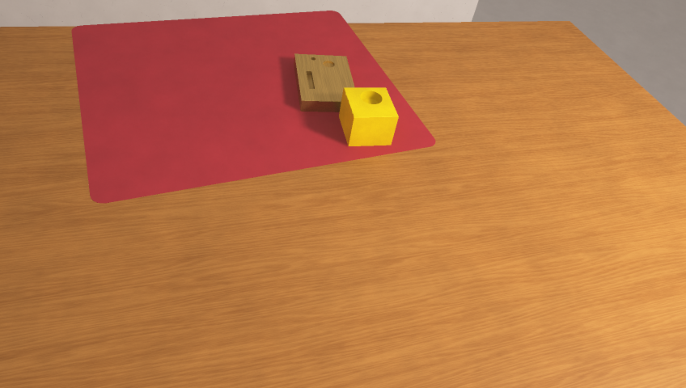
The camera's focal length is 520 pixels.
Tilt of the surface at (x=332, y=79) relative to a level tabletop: 0 deg
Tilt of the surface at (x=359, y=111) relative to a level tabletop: 0 deg
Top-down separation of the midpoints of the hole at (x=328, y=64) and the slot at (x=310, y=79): 0.05 m
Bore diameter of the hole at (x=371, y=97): 0.03 m
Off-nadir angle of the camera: 45 deg
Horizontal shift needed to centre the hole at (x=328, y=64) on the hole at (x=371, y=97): 0.12 m
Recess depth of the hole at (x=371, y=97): 0.01 m
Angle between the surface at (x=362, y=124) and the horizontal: 90 deg
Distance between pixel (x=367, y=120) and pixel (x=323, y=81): 0.12 m
